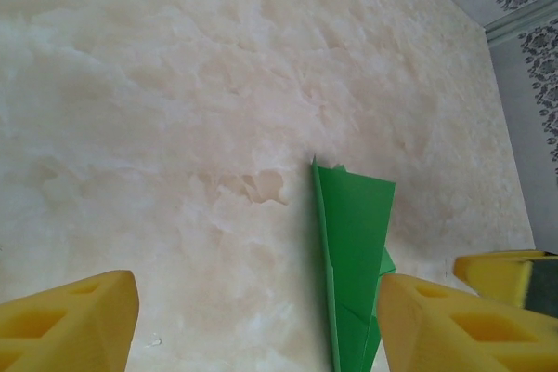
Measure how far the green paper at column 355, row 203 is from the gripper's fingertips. approx 194 mm
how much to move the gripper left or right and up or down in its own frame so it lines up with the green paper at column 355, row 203 right by 73 mm, down by 79 mm
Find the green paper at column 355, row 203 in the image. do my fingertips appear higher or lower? lower
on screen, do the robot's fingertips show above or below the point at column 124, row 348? above
